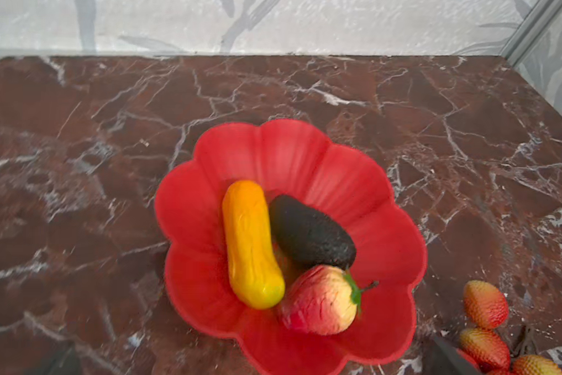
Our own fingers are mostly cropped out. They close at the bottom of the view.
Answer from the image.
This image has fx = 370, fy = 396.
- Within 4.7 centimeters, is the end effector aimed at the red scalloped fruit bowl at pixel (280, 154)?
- no
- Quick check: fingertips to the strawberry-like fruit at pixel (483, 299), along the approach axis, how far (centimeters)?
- about 17.5 centimeters
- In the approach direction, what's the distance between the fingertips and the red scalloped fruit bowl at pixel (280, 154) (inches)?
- about 12.6 inches
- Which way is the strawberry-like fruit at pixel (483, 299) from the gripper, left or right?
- right
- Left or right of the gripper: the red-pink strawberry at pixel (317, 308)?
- right
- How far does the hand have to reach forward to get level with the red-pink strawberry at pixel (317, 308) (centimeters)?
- about 15.6 centimeters
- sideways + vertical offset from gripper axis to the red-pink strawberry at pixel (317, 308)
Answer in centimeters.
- 5.7 centimeters to the right; 15.8 centimeters down
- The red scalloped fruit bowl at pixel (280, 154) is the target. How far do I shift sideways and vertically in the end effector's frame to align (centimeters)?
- 3.8 centimeters to the right; 10.9 centimeters down
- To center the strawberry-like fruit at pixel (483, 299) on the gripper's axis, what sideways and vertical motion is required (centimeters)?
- 20.9 centimeters to the right; 17.1 centimeters down
